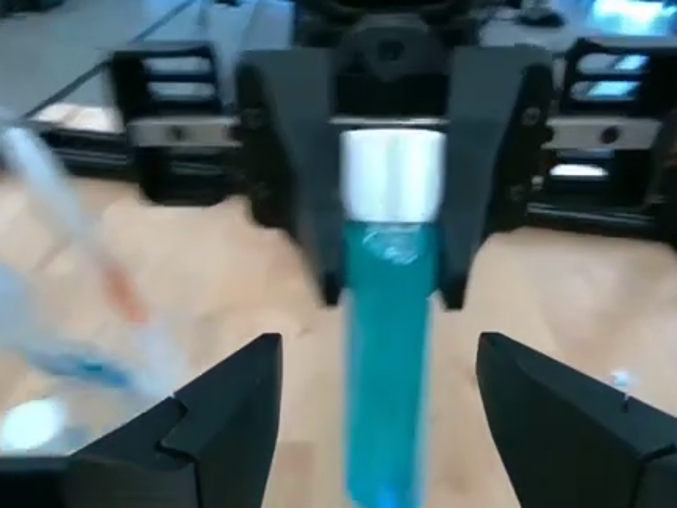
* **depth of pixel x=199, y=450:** 6.0 cm
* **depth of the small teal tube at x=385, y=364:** 11.1 cm
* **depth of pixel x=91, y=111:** 62.6 cm
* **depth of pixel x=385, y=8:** 17.1 cm
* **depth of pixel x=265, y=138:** 15.3 cm
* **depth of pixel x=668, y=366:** 39.2 cm
